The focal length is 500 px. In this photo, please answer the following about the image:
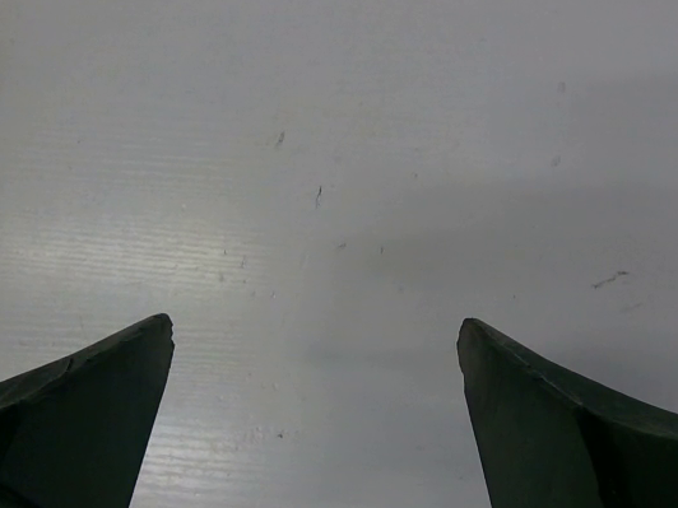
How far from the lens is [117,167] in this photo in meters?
0.27

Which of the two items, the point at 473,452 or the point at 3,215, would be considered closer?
the point at 473,452

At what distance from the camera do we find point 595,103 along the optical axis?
0.26 metres

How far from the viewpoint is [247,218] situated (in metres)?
0.26

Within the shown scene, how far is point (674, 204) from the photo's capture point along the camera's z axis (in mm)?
248

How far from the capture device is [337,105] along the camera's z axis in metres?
0.26

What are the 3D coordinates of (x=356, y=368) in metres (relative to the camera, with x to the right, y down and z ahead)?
(0.008, 0.057, 0.246)

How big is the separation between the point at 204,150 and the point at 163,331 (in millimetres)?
144

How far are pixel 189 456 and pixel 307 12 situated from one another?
239mm

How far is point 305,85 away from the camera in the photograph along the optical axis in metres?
0.27

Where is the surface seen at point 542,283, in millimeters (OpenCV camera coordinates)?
(100, 14, 247)

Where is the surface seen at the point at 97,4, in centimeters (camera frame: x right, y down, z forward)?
(-13.4, -13.8, 27.6)

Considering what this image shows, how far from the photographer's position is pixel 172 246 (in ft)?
0.85

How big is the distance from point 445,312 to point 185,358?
13.3cm

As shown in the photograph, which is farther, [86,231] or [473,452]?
[86,231]

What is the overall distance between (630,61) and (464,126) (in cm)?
9.1

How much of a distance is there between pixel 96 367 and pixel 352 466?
170 mm

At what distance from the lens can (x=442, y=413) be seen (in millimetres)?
242

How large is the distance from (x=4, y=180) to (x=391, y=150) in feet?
0.69

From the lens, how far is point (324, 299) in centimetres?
25.1
